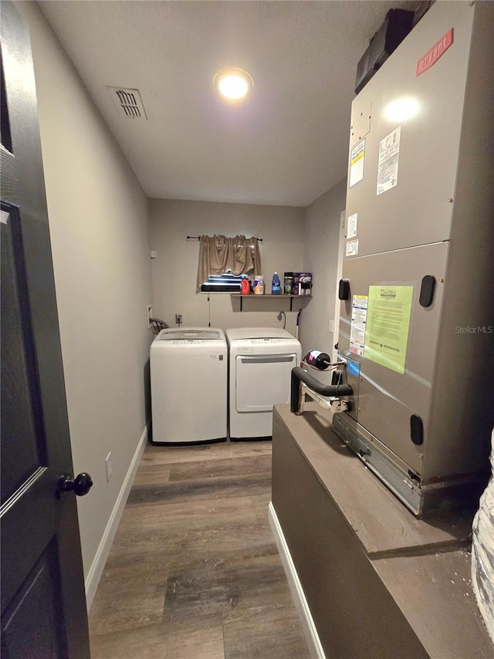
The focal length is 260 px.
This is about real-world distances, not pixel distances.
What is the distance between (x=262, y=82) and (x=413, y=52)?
2.46ft

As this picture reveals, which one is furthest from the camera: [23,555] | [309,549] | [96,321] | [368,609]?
[96,321]

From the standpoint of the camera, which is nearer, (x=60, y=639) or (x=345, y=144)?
(x=60, y=639)

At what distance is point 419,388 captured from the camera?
0.72m

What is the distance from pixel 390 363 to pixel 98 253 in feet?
4.84

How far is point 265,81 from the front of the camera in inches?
48.5

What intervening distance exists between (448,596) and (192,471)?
1877 mm

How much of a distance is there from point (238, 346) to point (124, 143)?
1.73 metres

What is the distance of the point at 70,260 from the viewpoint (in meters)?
1.12

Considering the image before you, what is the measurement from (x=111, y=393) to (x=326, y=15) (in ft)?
6.43

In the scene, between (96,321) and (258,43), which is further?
(96,321)

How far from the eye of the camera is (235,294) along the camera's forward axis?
311cm

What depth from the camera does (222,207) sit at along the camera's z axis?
121 inches

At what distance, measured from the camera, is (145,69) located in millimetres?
1177

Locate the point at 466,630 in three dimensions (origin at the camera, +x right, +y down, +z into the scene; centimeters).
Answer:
(42, 58, 51)

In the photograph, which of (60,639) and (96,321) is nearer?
(60,639)

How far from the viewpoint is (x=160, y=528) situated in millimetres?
1612

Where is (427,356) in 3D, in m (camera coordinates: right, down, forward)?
(0.47, 0.07, 0.70)

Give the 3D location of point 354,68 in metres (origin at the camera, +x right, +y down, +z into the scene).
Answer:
(0.48, -1.15, 1.17)

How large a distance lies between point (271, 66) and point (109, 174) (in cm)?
108

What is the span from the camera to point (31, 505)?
574mm

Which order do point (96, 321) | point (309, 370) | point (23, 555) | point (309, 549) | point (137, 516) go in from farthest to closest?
point (309, 370)
point (137, 516)
point (96, 321)
point (309, 549)
point (23, 555)

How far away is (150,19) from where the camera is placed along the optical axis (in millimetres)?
951
